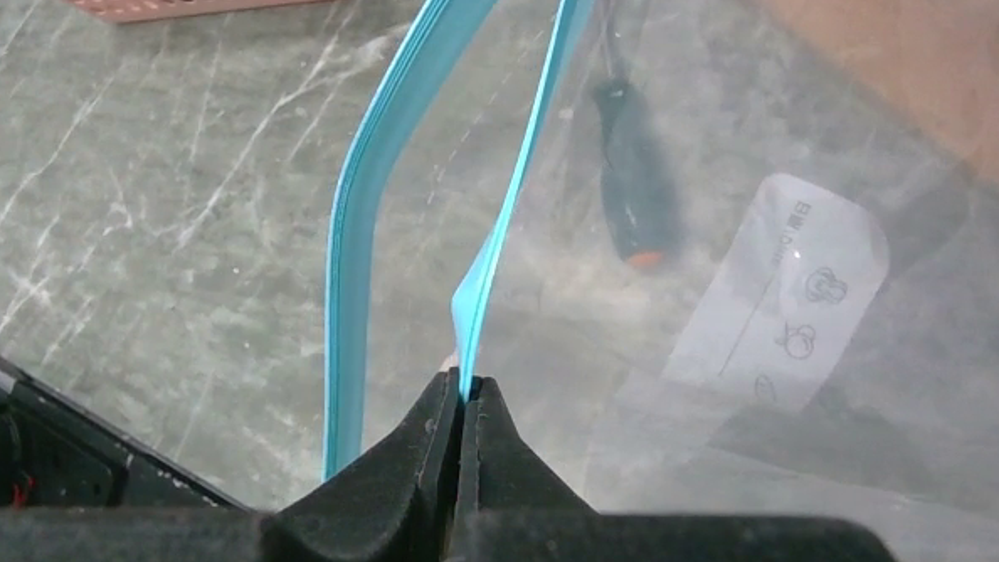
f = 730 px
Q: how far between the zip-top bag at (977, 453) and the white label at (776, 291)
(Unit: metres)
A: 0.097
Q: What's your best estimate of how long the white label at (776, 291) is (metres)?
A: 0.096
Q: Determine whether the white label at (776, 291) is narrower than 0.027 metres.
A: No.
